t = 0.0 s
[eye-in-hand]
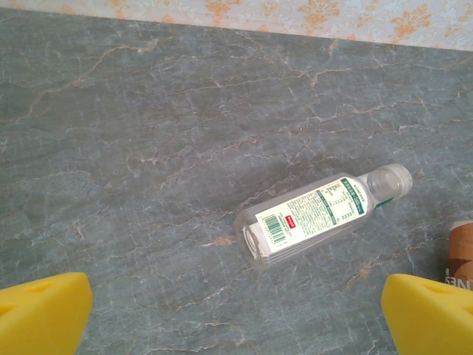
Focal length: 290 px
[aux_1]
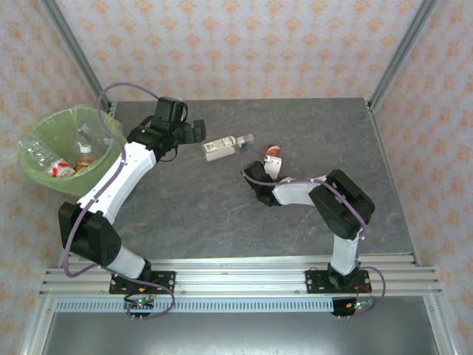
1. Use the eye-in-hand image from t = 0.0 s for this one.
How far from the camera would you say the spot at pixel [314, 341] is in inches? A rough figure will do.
About 12in.
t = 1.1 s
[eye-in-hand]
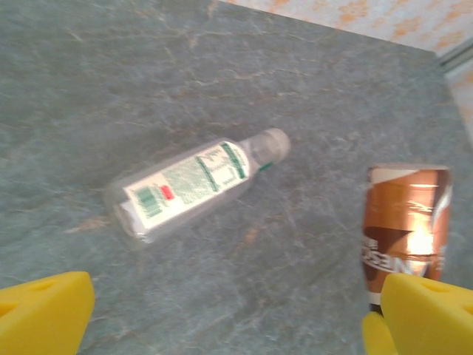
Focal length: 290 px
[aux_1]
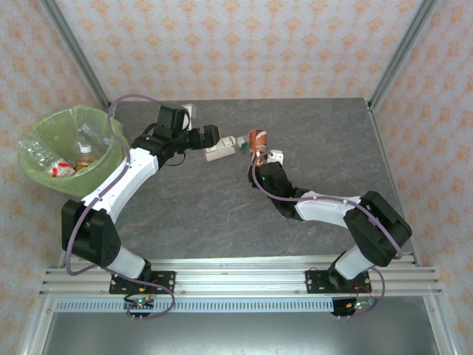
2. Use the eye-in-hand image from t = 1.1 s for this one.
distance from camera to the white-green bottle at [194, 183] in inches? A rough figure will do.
About 10in.
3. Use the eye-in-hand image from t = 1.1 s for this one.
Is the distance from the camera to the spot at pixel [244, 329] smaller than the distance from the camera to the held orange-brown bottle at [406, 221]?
Nope.
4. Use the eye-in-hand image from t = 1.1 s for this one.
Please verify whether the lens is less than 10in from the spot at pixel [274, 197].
Nope.
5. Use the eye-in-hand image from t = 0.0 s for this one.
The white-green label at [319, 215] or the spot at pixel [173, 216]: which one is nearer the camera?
The white-green label at [319, 215].
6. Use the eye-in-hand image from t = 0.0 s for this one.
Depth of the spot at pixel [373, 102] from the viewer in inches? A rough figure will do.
About 17in.
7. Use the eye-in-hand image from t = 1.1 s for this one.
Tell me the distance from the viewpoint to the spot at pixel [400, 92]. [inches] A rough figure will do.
About 22in.
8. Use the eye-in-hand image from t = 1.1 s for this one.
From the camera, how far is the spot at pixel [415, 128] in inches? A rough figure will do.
About 21in.
